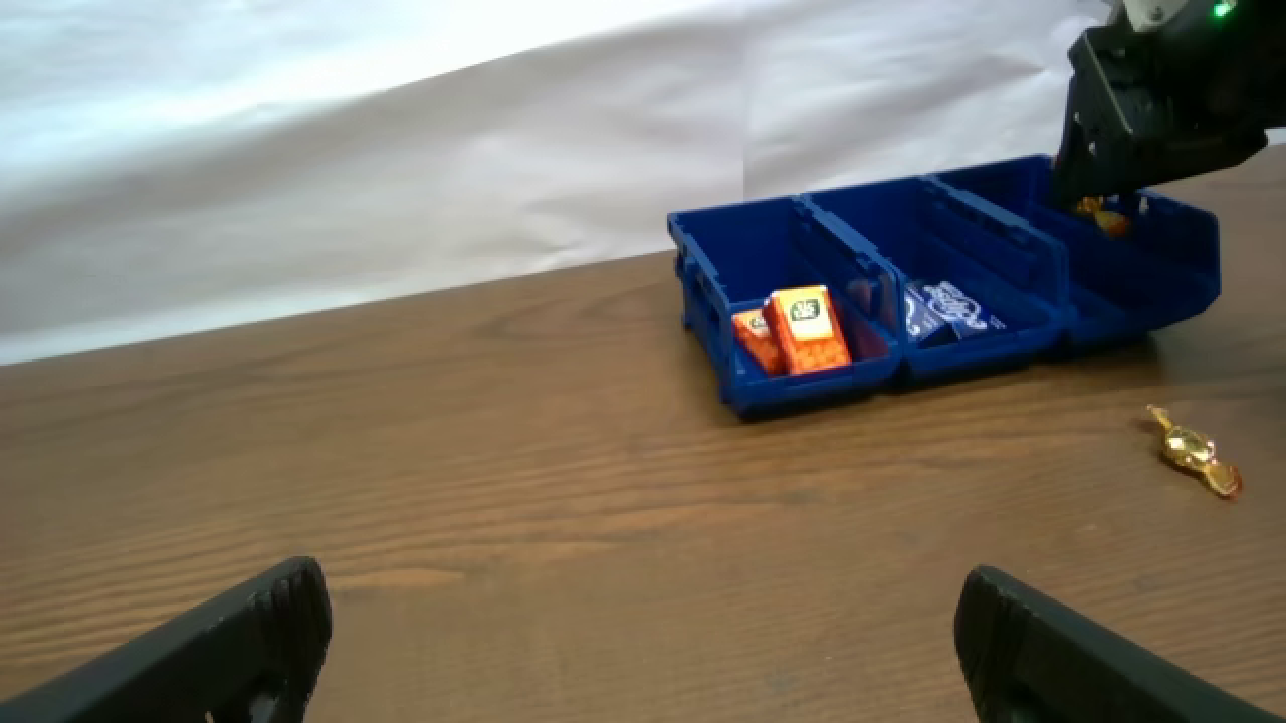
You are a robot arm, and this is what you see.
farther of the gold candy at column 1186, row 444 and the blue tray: The blue tray.
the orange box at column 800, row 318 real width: 4 cm.
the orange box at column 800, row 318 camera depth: 39 cm.
